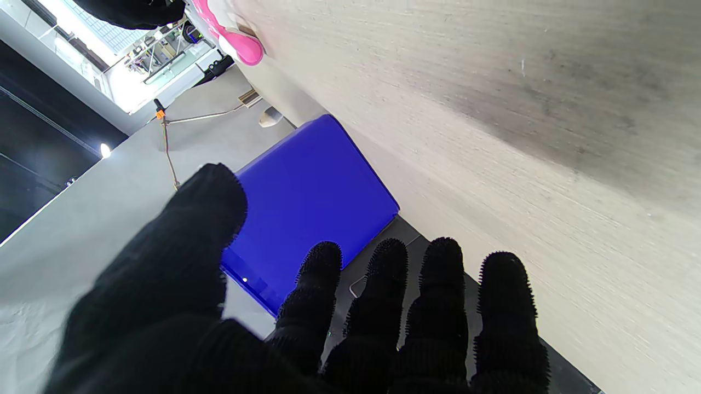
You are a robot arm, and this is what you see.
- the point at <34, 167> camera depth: 4.057 m
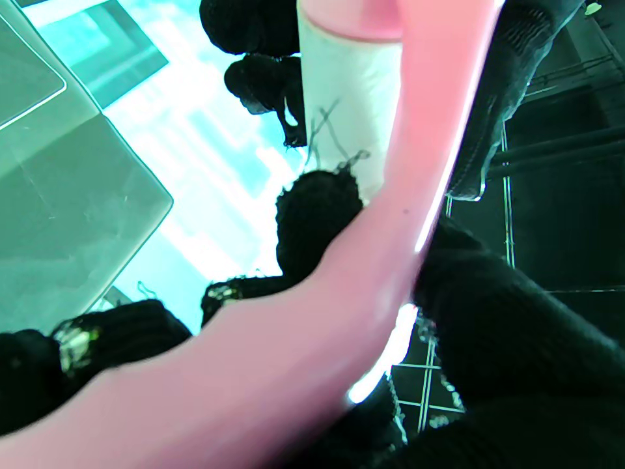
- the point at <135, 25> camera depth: 0.564 m
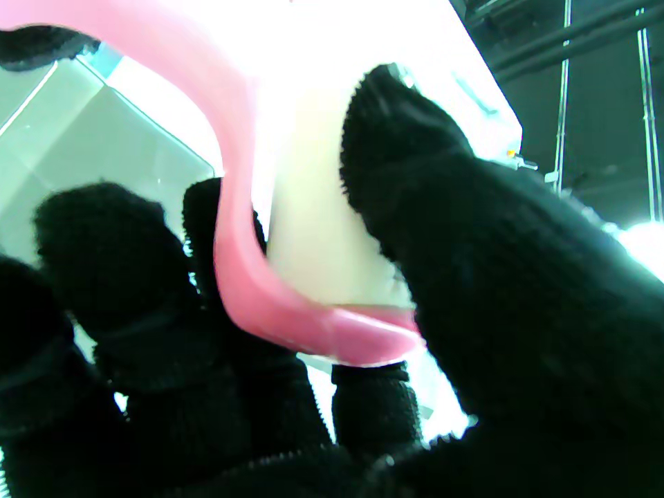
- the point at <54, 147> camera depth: 0.387 m
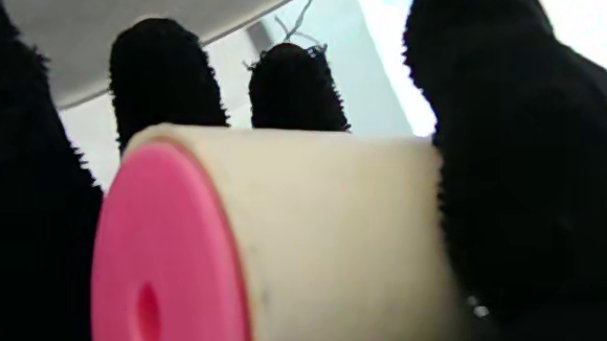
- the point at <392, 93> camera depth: 0.546 m
